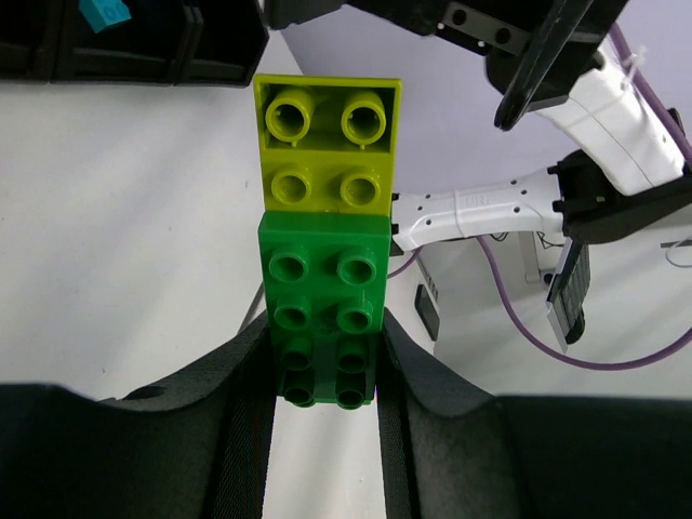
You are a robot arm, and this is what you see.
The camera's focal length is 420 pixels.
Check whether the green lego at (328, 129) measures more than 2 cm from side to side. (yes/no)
Yes

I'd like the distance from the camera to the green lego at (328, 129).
Its depth is about 9.8 cm.

